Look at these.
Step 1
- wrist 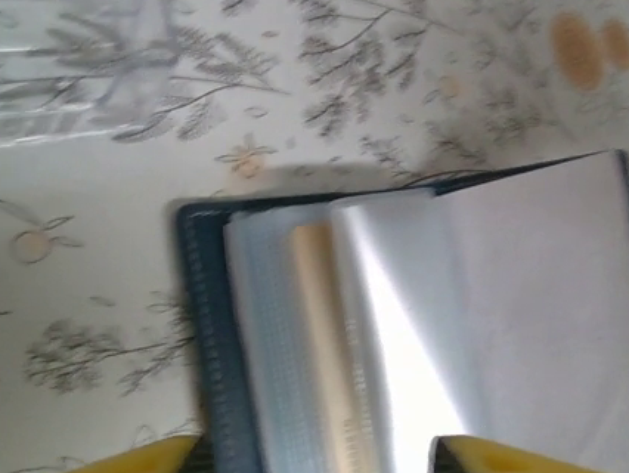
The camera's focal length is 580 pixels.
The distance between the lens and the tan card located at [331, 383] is 16.1 cm.
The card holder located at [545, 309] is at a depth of 17.3 cm.
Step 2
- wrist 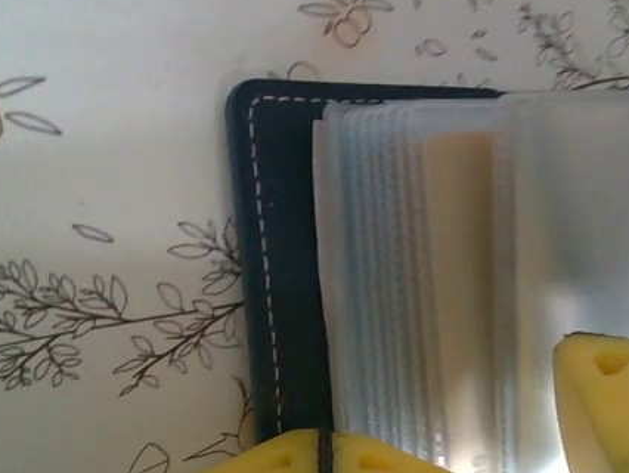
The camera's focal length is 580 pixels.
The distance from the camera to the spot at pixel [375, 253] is 9.4 cm.
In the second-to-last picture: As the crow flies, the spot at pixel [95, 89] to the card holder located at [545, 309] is 14.3 cm.
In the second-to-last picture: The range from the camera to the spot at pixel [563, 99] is 26.6 cm.
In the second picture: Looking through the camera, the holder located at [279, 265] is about 9.5 cm away.
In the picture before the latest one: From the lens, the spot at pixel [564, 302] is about 17.1 cm away.
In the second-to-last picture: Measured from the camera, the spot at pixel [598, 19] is 29.5 cm away.
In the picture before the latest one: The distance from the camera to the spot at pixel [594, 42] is 28.9 cm.
